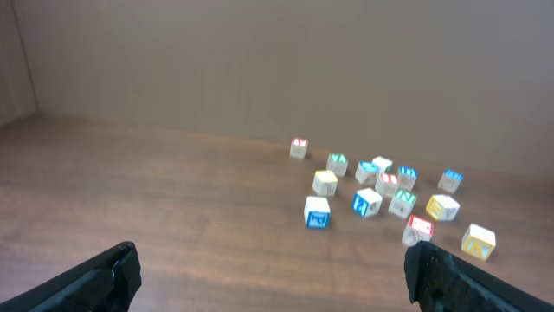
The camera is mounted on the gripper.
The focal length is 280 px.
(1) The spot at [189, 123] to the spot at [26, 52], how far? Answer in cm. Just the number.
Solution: 36.0
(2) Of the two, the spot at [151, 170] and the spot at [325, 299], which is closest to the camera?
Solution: spot at [325, 299]
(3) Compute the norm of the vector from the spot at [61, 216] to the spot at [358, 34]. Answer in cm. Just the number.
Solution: 55.9
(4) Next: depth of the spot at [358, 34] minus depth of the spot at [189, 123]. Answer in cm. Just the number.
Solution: -10.1
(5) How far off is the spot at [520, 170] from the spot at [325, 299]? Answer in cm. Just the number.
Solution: 64.2
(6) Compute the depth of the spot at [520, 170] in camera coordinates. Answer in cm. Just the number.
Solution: 65.2
